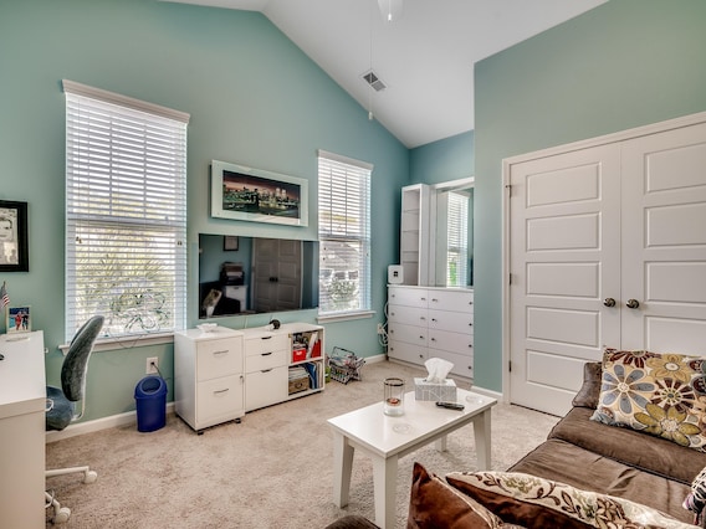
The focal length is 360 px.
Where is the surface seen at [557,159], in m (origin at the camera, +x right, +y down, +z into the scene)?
(1.63, -0.84, 2.89)

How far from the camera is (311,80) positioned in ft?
12.7

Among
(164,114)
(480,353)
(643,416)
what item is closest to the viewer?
(643,416)

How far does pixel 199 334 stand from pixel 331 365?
1501mm

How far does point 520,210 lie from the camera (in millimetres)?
3100

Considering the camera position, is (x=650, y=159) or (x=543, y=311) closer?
(x=650, y=159)

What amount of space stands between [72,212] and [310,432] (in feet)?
7.50

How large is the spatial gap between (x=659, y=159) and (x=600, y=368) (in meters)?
1.54

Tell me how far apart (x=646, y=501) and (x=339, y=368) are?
9.17ft

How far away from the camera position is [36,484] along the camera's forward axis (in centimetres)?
114

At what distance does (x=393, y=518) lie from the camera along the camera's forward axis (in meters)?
1.48

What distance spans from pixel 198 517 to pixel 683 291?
3156mm

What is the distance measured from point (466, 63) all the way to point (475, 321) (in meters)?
2.41

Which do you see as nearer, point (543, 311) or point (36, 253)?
point (36, 253)

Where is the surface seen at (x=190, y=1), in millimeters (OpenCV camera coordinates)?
(-1351, -2184, 2964)

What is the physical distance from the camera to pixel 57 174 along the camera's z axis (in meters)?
2.42

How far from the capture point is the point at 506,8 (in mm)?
2788

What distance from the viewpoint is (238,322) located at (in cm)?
331

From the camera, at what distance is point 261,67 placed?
345 centimetres

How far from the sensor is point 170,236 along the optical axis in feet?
9.55

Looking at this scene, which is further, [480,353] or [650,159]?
[480,353]

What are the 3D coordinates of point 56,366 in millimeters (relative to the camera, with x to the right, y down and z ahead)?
(-2040, 706, 2437)

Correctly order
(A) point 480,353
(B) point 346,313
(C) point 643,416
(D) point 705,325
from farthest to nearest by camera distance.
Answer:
(B) point 346,313 > (A) point 480,353 > (D) point 705,325 > (C) point 643,416
